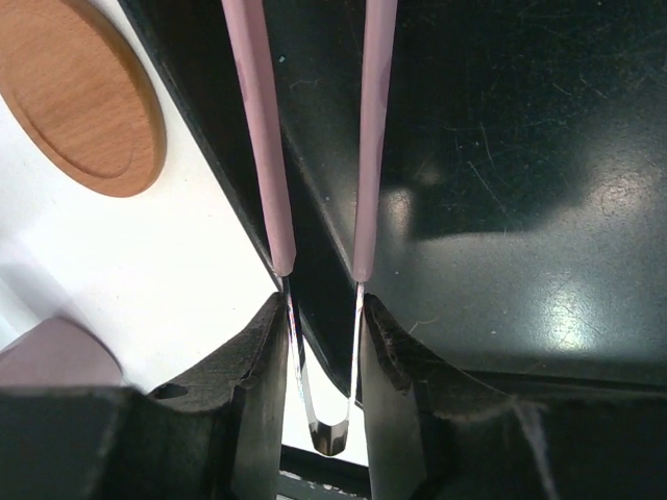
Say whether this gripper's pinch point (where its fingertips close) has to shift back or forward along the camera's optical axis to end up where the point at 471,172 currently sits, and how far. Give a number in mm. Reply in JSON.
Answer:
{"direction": "back", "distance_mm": 19}

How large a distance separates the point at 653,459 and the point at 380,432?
0.062m

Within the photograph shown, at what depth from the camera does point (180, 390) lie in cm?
7.1

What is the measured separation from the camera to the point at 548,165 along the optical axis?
120 mm

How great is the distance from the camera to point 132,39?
0.155 meters

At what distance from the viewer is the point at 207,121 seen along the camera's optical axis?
0.448 ft

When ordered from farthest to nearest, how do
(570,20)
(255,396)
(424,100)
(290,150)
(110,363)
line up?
(110,363) > (290,150) > (424,100) > (570,20) > (255,396)

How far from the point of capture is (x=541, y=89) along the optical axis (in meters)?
0.109

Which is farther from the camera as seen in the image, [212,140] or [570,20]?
[212,140]

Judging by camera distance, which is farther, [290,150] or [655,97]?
[290,150]

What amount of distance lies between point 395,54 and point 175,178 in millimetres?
113

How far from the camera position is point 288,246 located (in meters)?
0.126

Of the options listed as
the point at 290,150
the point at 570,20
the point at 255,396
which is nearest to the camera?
the point at 255,396

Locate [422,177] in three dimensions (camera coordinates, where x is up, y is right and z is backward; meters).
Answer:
(0.022, 0.027, -0.139)

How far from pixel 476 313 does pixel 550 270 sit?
3.3 cm

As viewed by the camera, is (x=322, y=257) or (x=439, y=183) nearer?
(x=439, y=183)

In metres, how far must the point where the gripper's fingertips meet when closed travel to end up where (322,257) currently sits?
0.022

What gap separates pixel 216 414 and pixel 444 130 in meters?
0.104

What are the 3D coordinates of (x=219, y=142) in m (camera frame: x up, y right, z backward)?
(0.034, -0.036, -0.140)

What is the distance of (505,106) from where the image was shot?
116 mm

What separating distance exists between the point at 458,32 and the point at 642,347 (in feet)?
0.367

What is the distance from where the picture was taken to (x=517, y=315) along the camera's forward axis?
0.509 ft

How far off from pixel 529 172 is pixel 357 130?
51 millimetres

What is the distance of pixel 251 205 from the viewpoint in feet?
0.496

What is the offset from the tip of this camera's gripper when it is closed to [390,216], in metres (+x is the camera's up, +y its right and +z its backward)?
(0.028, 0.022, -0.004)

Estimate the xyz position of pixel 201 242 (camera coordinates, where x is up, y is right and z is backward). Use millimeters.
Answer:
(4, -62, -211)

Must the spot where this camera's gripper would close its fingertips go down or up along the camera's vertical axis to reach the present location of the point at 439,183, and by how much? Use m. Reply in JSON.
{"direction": "up", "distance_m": 0.037}
